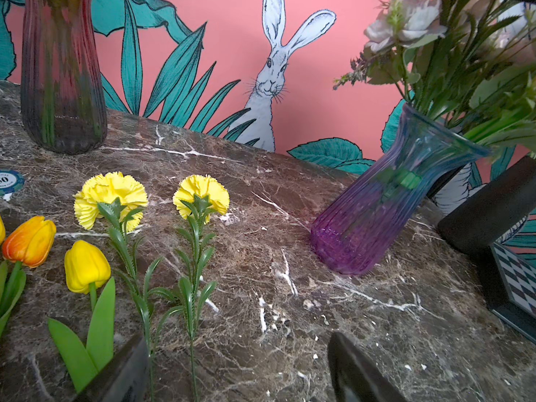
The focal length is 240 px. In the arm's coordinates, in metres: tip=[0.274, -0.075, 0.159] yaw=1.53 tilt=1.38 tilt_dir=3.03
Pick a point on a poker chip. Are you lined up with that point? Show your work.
Poker chip: pixel (1, 181)
Where the gripper would land if lowered vertically: below the picture
Offset right in the picture ≈ -0.232 m
Offset up in the picture ≈ 0.192 m
Picture right, in the arm's axes = (cos(yaw), sin(yaw)) = (cos(1.53), sin(1.53)) = (0.041, 0.999)
Picture up, in the arm's axes = (-sin(yaw), cos(yaw)) = (-0.999, 0.041)
Move = offset right × picture right + offset up × picture up = -0.232 × (0.041, 0.999) + 0.192 × (-0.999, 0.041) = (-0.201, -0.224) m
New position = tip + move = (0.274, -0.075) + (-0.201, -0.224) = (0.073, -0.299) m
Length of the move = √((-0.201)² + (-0.224)²) = 0.301 m
Lined up (within 0.02 m)? 0.301 ≥ 0.02, so no
